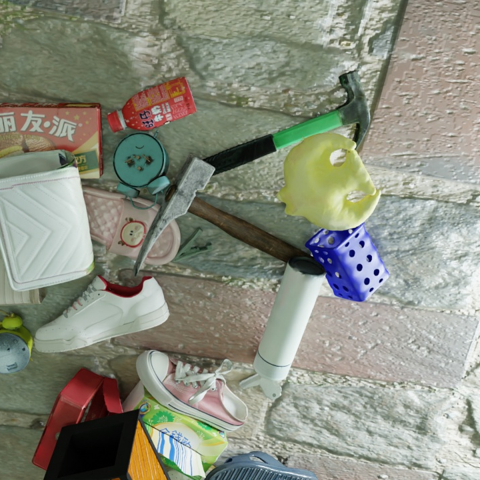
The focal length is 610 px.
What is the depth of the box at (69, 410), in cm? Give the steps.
Edge pixels: (31, 460), (119, 394)
Physical size parallel to the image plane ≈ 19.7 cm
Size in pixels = √((119 - 31)² + (460 - 394)²) = 110 px
Depth = focal length × physical size / size in pixels = 610 × 19.7 / 110 = 109.2 cm
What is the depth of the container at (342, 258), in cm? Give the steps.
Edge pixels: (321, 228), (364, 301)
Physical size parallel to the image plane ≈ 14.4 cm
Size in pixels = √((364 - 321)² + (301 - 228)²) = 85 px
Depth = focal length × physical size / size in pixels = 610 × 14.4 / 85 = 103.3 cm
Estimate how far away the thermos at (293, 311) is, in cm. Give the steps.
Edge pixels: (310, 258), (266, 377)
Physical size parallel to the image plane ≈ 22.1 cm
Size in pixels = √((310 - 266)² + (377 - 258)²) = 127 px
Depth = focal length × physical size / size in pixels = 610 × 22.1 / 127 = 106.1 cm
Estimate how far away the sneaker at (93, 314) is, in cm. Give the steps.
Edge pixels: (34, 338), (165, 300)
Physical size parallel to the image plane ≈ 23.7 cm
Size in pixels = √((165 - 34)² + (338 - 300)²) = 136 px
Depth = focal length × physical size / size in pixels = 610 × 23.7 / 136 = 106.3 cm
